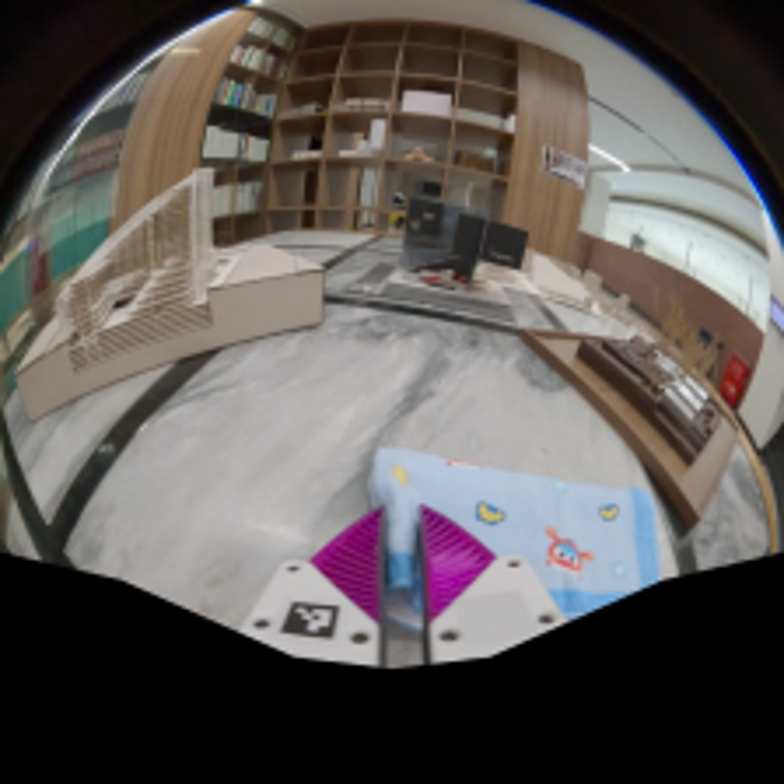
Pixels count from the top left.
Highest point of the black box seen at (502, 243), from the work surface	17.9 centimetres
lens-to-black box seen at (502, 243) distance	56.2 centimetres
